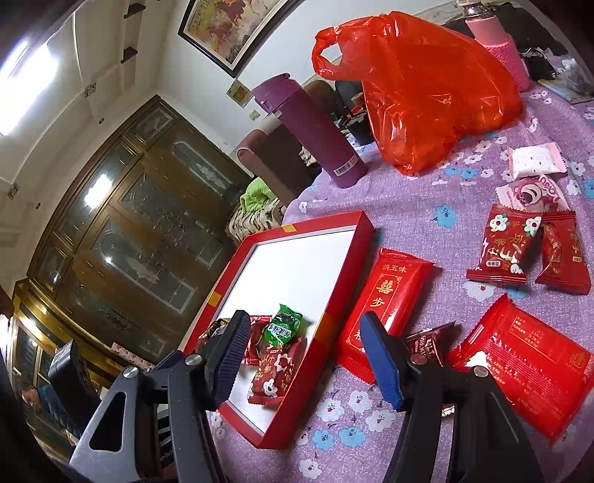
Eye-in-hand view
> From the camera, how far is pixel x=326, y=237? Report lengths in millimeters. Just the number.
303
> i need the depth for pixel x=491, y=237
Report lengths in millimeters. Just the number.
129
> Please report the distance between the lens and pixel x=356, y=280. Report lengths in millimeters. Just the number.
223
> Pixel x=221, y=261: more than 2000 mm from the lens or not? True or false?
True.
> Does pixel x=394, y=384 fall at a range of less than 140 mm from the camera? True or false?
True.
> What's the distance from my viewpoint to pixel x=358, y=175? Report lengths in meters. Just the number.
0.347
